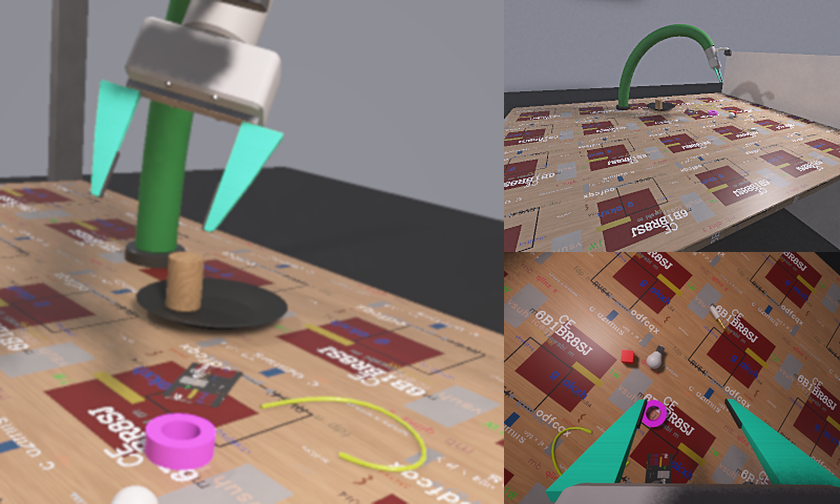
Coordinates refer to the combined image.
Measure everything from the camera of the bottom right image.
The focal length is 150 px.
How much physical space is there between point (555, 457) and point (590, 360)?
0.203 m

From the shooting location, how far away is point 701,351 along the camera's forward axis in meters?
0.362

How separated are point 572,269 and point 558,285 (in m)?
0.048

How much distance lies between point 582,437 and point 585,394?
0.087 m

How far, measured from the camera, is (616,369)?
327 mm

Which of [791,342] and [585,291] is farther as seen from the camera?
[791,342]

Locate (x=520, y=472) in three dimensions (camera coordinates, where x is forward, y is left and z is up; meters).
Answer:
(0.281, 0.285, -0.176)

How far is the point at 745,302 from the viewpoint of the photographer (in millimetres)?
395

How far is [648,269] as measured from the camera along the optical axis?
36.3 centimetres

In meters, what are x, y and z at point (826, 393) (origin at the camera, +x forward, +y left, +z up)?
(0.404, -0.416, -0.042)

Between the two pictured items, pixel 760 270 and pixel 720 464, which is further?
pixel 760 270

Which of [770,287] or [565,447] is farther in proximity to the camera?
[770,287]

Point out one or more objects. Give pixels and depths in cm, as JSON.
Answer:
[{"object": "bulb", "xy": [656, 358], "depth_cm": 31.1}, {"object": "plug", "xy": [716, 316], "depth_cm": 36.6}, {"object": "card", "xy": [659, 468], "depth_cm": 31.8}, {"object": "block", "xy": [627, 357], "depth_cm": 31.0}]

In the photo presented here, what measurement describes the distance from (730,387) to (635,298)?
30.9 centimetres

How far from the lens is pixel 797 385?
0.393m

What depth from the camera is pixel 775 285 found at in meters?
0.416

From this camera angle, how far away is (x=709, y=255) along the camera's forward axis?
0.394 metres

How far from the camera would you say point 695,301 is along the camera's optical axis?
373mm
